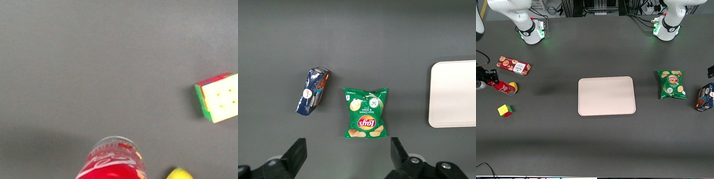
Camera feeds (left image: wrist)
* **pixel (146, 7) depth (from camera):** 0.48 m.
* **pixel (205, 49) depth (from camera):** 0.48 m.
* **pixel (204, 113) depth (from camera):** 0.48 m.
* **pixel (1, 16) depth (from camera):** 0.49 m.
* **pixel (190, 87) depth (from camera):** 0.49 m.
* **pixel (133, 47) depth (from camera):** 0.49 m.
